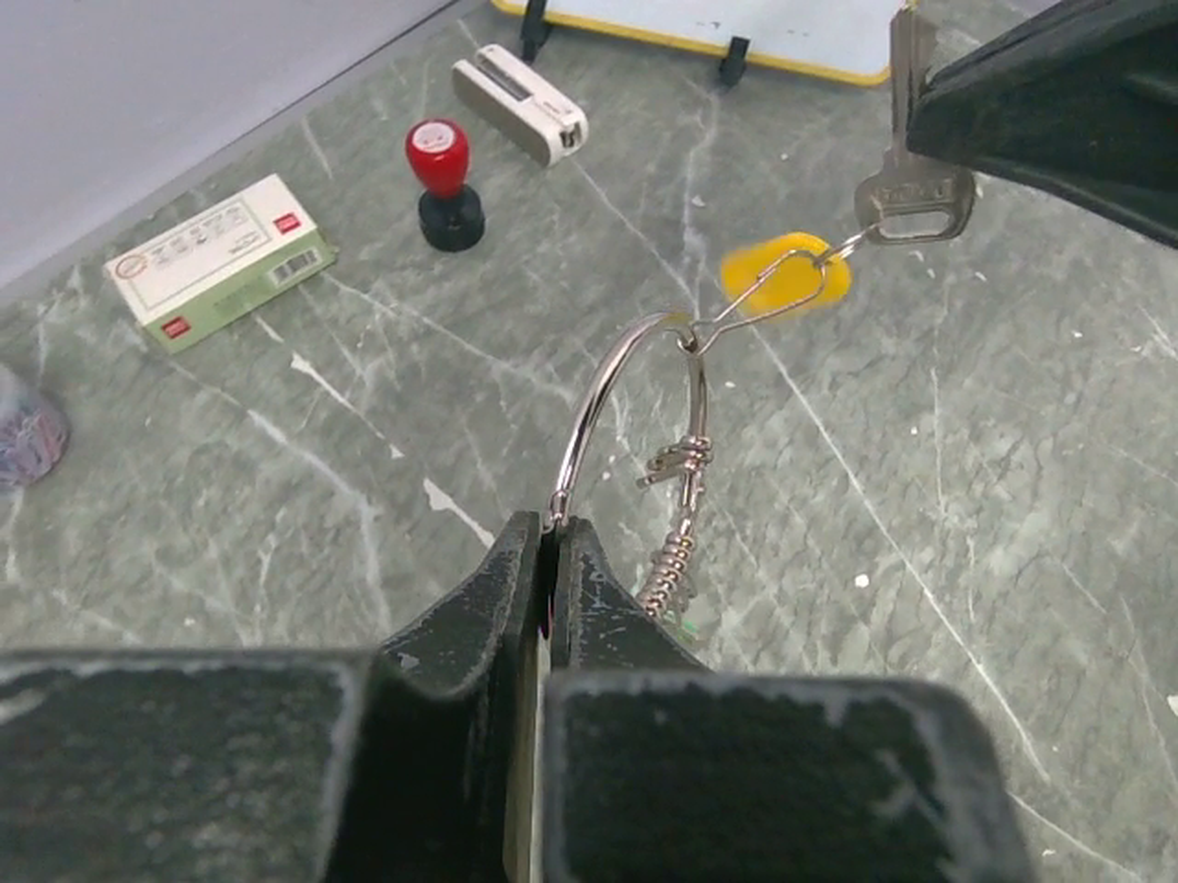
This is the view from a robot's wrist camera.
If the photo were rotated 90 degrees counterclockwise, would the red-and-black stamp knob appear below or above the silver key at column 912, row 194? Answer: Below.
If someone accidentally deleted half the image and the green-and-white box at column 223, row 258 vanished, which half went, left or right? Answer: Left.
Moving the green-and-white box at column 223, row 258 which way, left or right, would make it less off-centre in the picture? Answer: Right.
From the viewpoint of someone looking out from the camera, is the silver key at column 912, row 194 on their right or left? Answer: Right.
